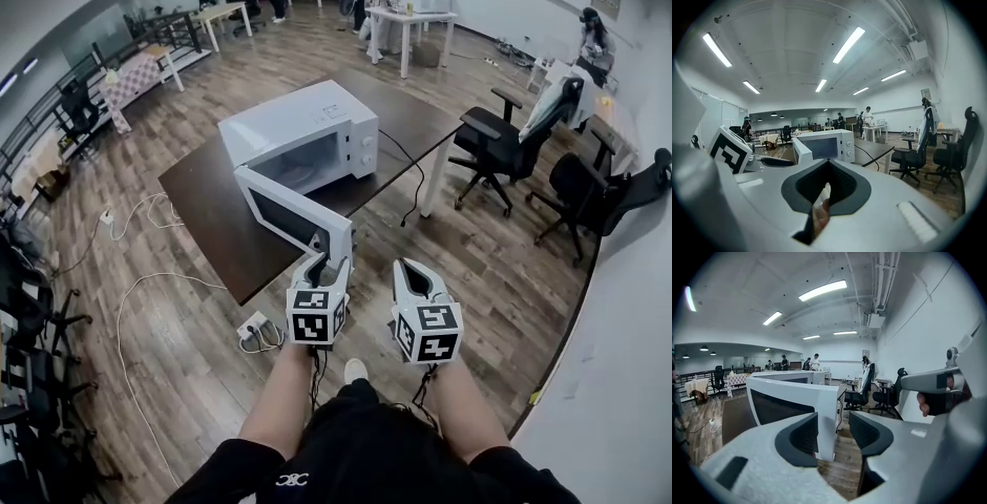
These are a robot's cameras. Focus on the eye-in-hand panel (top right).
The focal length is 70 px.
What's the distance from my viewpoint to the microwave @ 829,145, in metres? approx. 0.577 m
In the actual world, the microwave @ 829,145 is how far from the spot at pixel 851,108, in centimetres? approx. 603.5 cm
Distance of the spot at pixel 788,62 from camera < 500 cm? yes
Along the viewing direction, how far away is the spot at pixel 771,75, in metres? approx. 2.758 m
